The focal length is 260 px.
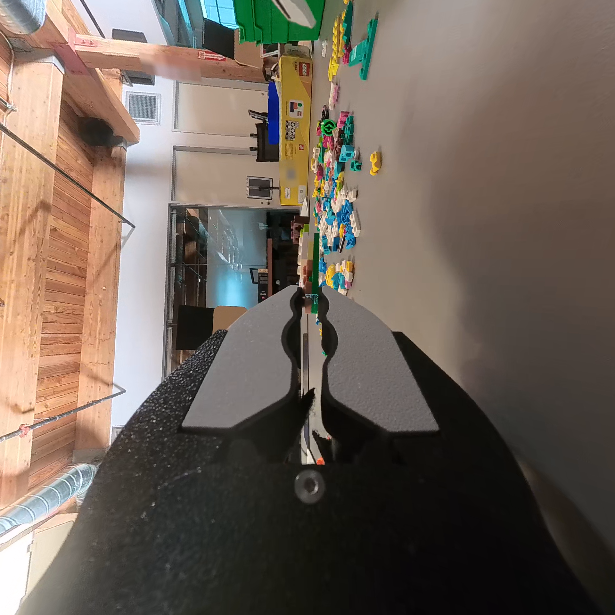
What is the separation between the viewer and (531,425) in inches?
2.83

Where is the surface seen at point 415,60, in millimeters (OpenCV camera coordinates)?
(55, -126, 132)

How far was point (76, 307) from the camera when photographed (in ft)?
11.34

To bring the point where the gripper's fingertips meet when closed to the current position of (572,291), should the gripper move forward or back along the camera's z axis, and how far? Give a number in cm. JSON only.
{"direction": "back", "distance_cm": 8.2}

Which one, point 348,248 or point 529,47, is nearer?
point 529,47

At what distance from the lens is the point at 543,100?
6.8cm

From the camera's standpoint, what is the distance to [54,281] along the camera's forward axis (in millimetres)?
3111

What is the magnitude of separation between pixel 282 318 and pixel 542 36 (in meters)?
0.11

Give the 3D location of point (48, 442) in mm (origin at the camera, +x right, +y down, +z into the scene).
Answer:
(-3023, 1582, 3015)

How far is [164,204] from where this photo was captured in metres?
3.98

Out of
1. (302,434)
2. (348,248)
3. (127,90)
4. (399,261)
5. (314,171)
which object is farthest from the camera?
(127,90)

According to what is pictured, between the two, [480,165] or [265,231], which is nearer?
[480,165]

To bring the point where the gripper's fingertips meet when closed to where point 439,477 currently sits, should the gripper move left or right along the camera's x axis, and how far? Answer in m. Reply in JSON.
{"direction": "right", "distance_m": 0.027}

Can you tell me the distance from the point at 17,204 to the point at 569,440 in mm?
3909

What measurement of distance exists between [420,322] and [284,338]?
73 mm

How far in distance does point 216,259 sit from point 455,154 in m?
4.28

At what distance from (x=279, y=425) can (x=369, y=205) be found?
17.6 cm

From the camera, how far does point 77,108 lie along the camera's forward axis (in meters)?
3.39

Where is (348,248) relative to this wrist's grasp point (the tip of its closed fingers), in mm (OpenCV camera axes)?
(39, -46, 99)

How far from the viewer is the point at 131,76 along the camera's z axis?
13.104ft

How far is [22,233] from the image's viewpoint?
8.155 feet

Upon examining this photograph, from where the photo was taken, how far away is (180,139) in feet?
13.50

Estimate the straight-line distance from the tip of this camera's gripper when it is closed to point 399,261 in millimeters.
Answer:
55

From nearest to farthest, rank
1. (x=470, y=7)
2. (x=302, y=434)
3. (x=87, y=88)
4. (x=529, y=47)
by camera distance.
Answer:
(x=529, y=47), (x=470, y=7), (x=302, y=434), (x=87, y=88)

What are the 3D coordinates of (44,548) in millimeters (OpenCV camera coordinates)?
(-599, 548, 587)

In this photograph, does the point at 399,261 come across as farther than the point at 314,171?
No

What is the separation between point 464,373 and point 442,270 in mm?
42
